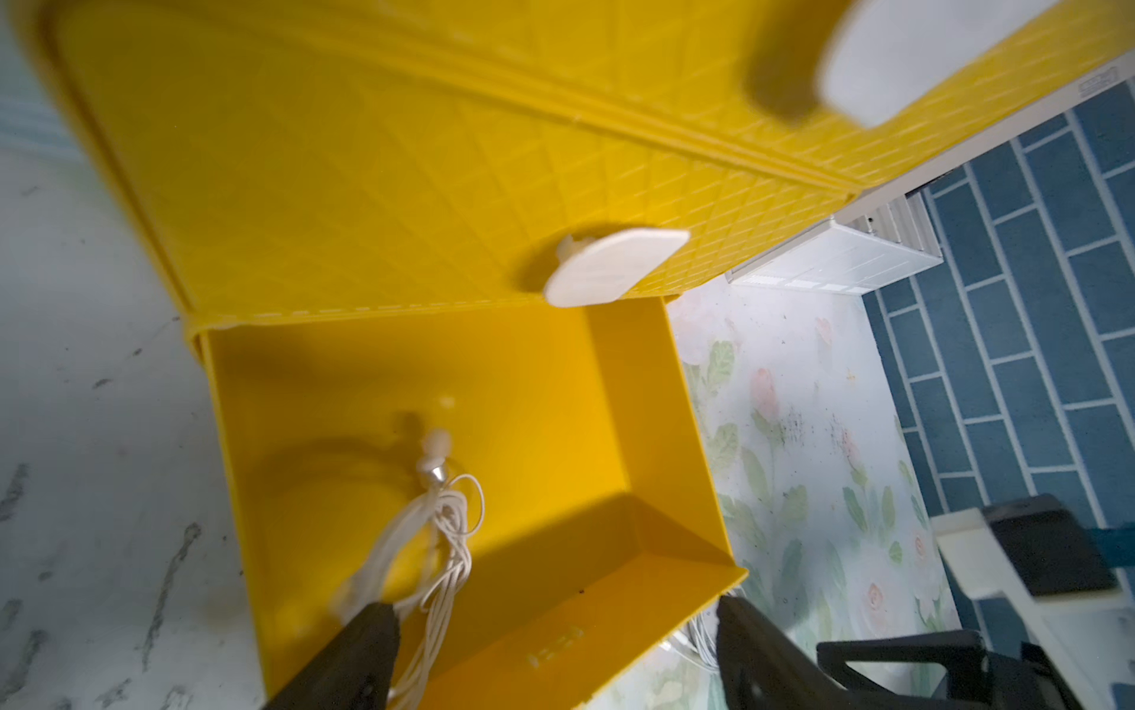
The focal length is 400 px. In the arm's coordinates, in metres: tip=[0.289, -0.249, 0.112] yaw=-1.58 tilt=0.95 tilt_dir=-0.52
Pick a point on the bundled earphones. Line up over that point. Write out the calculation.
Bundled earphones: at (441, 528)
Going straight down, the gripper lands at: (429, 568)
Gap right in the picture ~ 0.001 m
Gap up in the picture ~ 0.015 m
Picture right, in the arm's axes = (cos(yaw), sin(yaw)) = (cos(-1.58), sin(-1.58)) = (-0.009, -1.000)
Picture up, in the arm's axes = (-sin(yaw), cos(yaw)) = (1.000, -0.009)
Move = gap right * picture right + gap up * picture up = 0.001 * (-0.009, -1.000) + 0.015 * (1.000, -0.009) = (0.015, -0.001) m
New position = tip + move = (0.289, -0.249) + (0.015, -0.001) = (0.304, -0.250) m
Distance to move = sqrt(0.015**2 + (-0.001)**2) = 0.015 m
Lined up already (within 0.02 m)? 0.015 < 0.02, so yes
